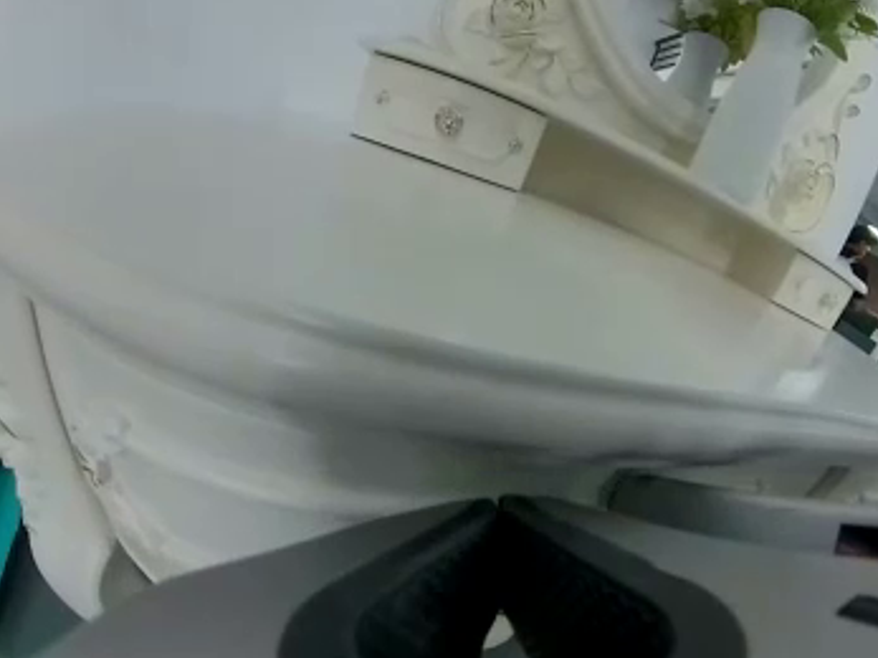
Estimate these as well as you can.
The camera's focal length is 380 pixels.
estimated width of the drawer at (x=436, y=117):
7.3 cm
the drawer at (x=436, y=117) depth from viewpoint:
30.9 cm
